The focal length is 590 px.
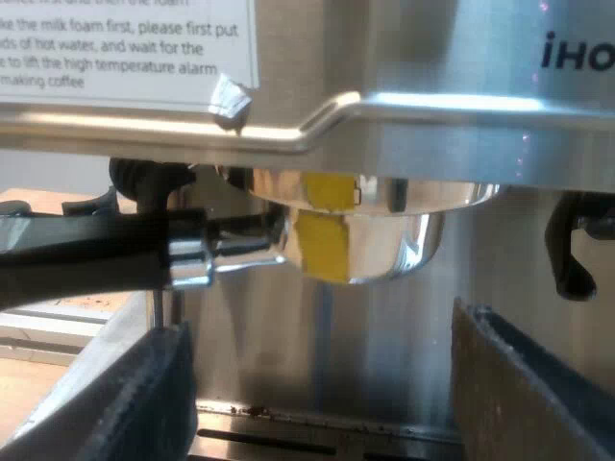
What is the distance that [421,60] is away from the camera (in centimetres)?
11.1

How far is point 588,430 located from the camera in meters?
0.073

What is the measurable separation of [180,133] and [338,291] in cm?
15.4

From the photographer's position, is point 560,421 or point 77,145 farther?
point 77,145

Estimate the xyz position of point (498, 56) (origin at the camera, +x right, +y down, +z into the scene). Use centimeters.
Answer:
(3.3, -3.4, 10.8)

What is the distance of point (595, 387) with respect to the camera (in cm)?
8.4

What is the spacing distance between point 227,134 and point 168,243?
0.072 m

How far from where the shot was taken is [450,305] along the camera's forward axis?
26.0 cm

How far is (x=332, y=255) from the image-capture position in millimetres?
168

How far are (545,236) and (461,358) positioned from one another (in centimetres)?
14.4

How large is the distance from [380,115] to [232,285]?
0.169 metres

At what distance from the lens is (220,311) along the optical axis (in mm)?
278

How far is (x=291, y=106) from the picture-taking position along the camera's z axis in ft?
0.388

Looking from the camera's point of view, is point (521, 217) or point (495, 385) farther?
point (521, 217)

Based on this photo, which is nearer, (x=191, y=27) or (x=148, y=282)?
(x=191, y=27)

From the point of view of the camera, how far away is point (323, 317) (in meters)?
0.271

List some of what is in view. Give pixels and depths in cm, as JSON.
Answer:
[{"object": "white label", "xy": [125, 38], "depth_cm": 11.8}, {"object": "holder", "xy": [384, 240], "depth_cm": 16.2}, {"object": "machine", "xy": [432, 106], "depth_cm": 11.3}, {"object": "brand letters", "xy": [577, 53], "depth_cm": 10.6}]

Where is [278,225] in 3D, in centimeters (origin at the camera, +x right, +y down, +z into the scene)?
(-1.2, -0.5, 18.5)
